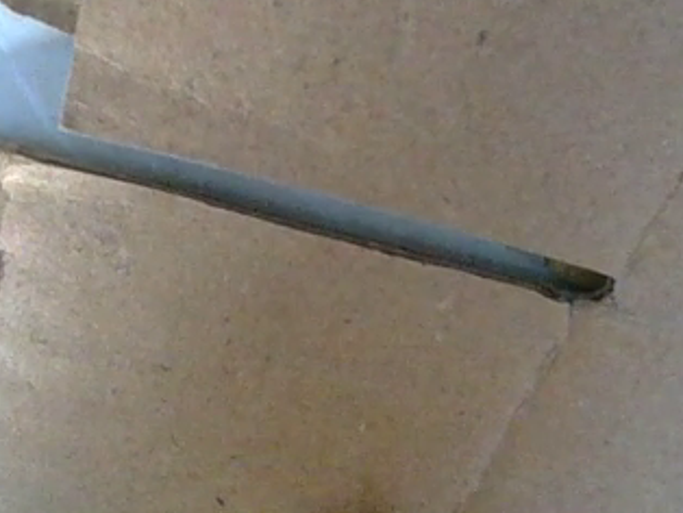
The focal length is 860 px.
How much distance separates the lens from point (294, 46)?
0.07 metres

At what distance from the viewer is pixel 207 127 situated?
6.9cm

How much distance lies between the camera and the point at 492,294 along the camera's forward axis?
7.9cm

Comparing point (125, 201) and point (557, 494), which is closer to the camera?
point (125, 201)

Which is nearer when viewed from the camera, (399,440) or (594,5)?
(594,5)

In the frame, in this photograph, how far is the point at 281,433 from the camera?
8.6cm

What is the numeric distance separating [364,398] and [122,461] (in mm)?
25

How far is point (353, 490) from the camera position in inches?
3.55

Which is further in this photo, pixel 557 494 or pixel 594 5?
pixel 557 494

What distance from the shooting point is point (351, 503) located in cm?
9.1

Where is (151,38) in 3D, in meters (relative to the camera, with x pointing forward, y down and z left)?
(0.065, -0.017, 0.014)

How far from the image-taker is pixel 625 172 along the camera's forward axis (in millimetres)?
73

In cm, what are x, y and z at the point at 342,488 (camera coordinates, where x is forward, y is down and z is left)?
(9.0, 2.4, 0.0)

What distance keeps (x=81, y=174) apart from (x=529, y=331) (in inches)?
1.70

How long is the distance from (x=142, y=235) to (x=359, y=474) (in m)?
0.04

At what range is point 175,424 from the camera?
0.08 meters

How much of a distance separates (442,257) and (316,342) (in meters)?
0.01

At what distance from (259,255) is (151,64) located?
0.063 ft

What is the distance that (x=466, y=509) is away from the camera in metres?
0.09

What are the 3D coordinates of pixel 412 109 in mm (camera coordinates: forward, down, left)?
(69, -12, -6)

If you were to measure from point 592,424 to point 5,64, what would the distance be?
0.07 meters
